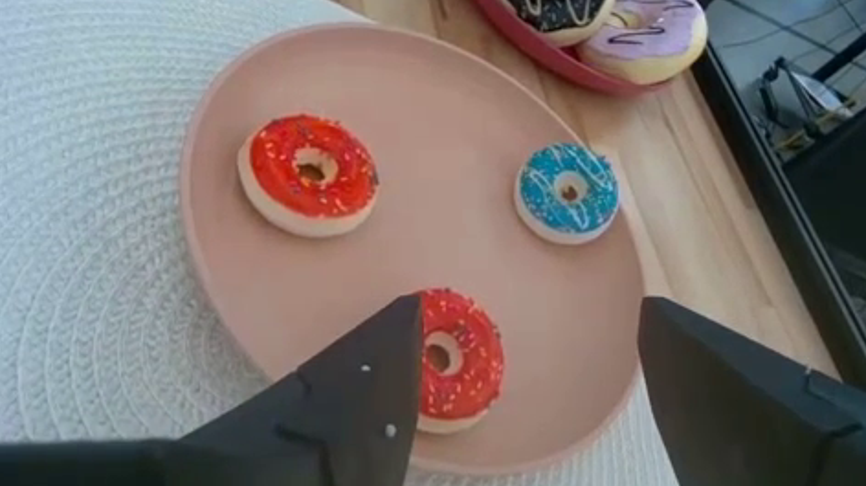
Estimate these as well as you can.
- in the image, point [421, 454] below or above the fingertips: below
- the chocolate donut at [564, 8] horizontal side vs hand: right
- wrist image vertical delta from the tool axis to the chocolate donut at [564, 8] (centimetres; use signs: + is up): 5.1
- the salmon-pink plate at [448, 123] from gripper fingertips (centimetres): 18.7
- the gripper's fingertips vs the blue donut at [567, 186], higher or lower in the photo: lower
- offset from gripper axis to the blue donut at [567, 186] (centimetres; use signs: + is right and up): (2.7, -2.5)
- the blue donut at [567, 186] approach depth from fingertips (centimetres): 16.7
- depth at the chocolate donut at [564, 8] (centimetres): 35.0
